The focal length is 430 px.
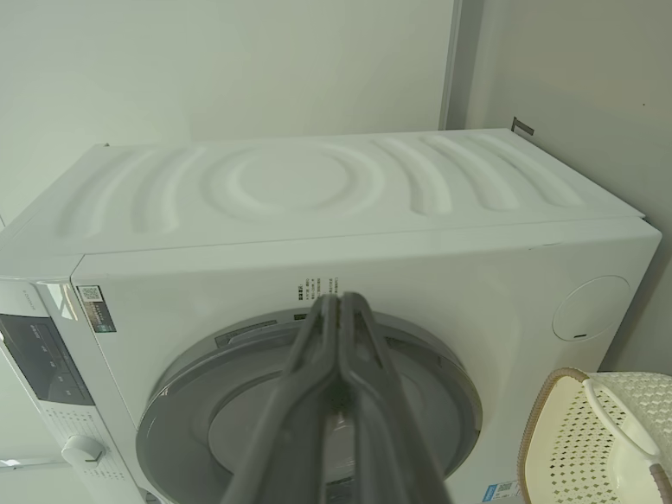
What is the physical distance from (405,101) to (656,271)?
0.598m

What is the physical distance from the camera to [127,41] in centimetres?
78.9

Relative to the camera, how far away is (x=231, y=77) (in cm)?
84.6

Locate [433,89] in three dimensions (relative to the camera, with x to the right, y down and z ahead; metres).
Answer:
(0.211, -0.351, 0.921)

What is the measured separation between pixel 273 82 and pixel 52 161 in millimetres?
476

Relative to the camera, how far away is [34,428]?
121.3cm

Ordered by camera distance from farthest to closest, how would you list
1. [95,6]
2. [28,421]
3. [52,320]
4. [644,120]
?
1. [28,421]
2. [95,6]
3. [644,120]
4. [52,320]

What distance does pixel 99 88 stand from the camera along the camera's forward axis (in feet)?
2.687

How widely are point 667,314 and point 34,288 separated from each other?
64.6cm

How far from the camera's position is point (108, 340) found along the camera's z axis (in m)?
0.408

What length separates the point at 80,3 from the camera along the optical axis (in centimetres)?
74.5

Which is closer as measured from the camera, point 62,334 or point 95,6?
point 62,334

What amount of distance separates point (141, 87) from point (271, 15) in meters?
0.287

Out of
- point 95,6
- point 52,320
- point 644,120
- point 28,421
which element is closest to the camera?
point 52,320

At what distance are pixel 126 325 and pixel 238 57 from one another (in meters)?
0.621

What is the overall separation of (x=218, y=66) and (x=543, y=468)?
86.2 cm

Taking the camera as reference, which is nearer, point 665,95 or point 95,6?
point 665,95

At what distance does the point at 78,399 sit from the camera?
1.481 ft

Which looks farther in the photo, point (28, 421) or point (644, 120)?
point (28, 421)

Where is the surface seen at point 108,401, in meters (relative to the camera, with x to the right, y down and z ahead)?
(-0.240, 0.159, 0.454)

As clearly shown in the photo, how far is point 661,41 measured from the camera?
44.8 cm

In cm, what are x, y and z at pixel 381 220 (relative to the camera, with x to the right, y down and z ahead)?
(4.7, -3.2, 44.5)

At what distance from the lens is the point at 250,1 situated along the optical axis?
31.23 inches
